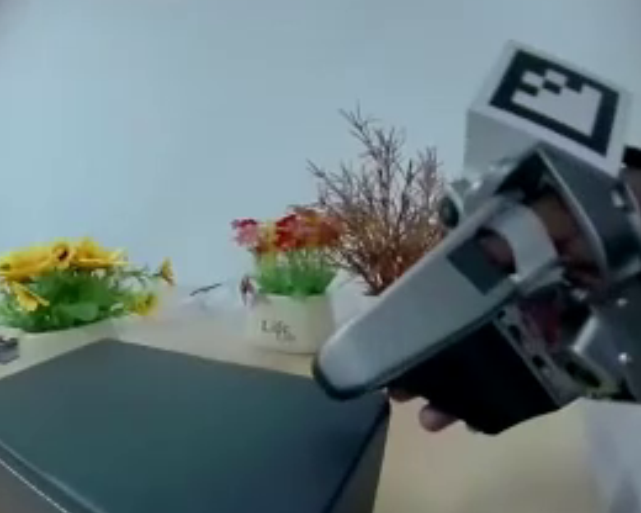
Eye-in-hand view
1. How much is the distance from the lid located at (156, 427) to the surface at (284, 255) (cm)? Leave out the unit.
38.1
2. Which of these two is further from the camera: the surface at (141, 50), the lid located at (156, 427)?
surface at (141, 50)
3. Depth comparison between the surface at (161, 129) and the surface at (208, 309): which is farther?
surface at (161, 129)
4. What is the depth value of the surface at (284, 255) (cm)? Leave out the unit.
48.3
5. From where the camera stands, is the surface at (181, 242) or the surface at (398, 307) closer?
surface at (398, 307)
